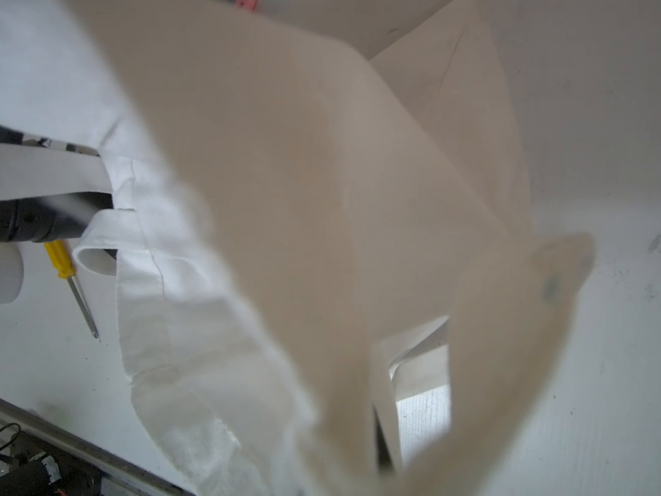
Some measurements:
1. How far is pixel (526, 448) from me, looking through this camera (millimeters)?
Its depth is about 218 millimeters.
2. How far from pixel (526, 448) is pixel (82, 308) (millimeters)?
Approximately 552 millimeters.
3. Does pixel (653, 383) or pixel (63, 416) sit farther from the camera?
Pixel (63, 416) is further.
